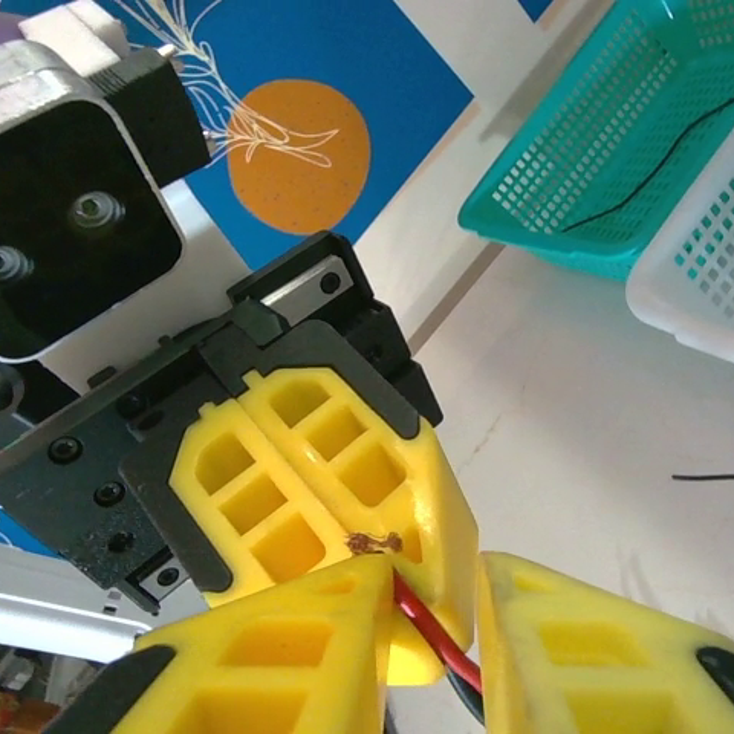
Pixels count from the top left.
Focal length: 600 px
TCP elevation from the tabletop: 30.4cm
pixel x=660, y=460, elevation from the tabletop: 0.0cm
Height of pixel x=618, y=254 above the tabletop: 10.3cm
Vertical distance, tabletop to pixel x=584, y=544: 0.0cm
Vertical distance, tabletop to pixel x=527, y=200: 5.8cm
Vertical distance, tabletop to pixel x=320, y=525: 31.3cm
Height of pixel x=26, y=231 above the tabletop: 37.6cm
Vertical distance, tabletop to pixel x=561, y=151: 6.1cm
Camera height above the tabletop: 37.2cm
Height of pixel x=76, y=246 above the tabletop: 36.9cm
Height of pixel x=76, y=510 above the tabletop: 33.7cm
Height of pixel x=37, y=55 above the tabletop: 38.9cm
